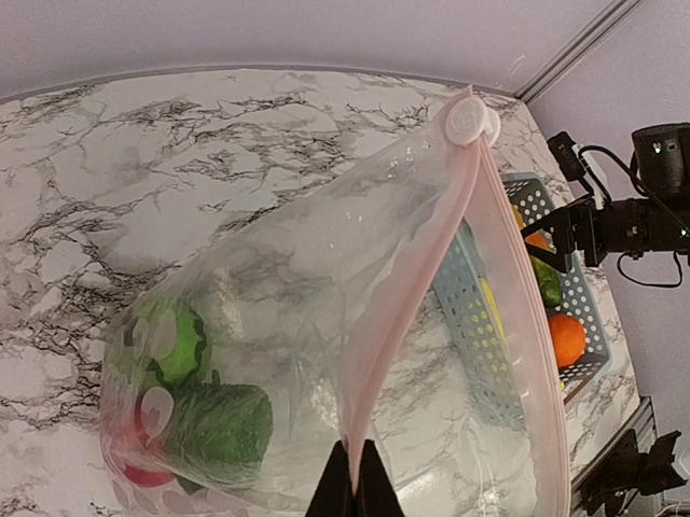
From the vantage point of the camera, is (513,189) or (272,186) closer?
(272,186)

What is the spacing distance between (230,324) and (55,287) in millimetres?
185

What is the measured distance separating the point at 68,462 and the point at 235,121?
41.4 cm

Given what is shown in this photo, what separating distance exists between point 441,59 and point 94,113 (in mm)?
555

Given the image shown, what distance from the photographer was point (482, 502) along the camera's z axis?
35.7 centimetres

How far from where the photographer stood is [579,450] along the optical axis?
17.34 inches

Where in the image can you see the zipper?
(415,280)

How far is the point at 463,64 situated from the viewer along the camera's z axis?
1.929ft

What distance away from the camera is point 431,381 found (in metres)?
0.39

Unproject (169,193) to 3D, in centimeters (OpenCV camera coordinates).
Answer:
(-19.3, -7.6, 34.8)

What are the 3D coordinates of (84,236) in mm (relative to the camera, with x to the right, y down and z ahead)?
(-270, -29, 299)

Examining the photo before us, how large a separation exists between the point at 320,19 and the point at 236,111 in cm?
18.0

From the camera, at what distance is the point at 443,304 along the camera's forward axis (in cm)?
40.8

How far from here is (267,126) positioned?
0.42m

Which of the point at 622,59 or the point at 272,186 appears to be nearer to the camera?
the point at 272,186

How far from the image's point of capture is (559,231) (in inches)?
12.72

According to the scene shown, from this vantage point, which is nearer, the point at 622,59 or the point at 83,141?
the point at 83,141

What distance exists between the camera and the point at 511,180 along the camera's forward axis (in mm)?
435
